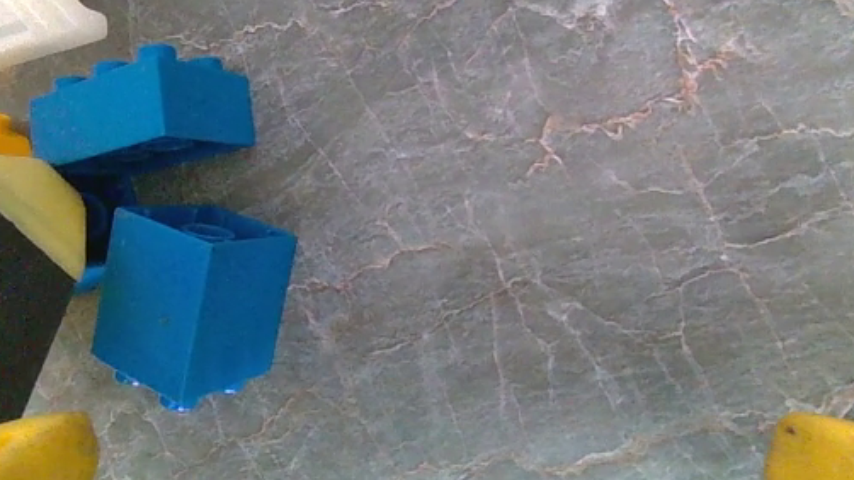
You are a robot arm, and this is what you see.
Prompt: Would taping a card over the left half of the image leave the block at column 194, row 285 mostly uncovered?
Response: no

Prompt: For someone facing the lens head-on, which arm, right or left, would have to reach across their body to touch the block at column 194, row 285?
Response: left

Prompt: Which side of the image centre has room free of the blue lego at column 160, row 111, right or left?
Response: right

